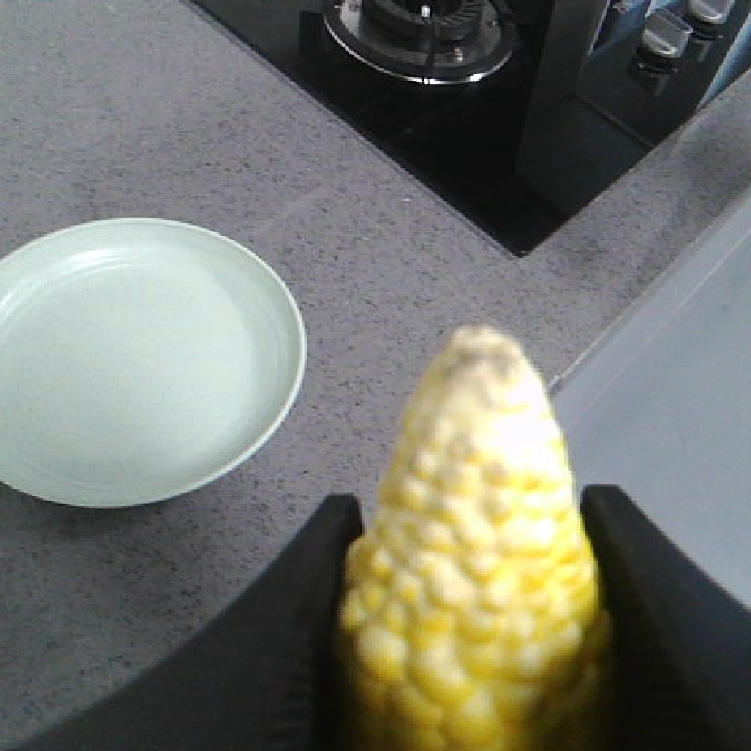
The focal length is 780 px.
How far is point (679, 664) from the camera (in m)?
0.075
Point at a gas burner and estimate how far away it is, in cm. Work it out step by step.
Location: (418, 40)
Opposite edges: (337, 41), (513, 41)
Apparent size = 513 - 337 = 176 px
Actual size ≈ 15.5 cm
Depth = focal length * actual size / apparent size = 780 * 15.5 / 176 = 68.7 cm
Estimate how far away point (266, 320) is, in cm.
48.8
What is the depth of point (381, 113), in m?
0.628
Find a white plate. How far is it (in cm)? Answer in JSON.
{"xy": [144, 340], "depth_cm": 47.1}
